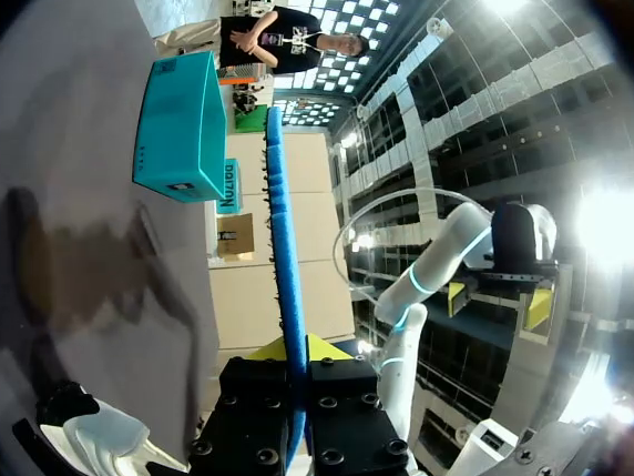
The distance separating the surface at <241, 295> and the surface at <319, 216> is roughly 1.18 m.
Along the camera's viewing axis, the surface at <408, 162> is 5.86 m out.
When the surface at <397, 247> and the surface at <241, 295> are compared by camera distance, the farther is the surface at <397, 247>.
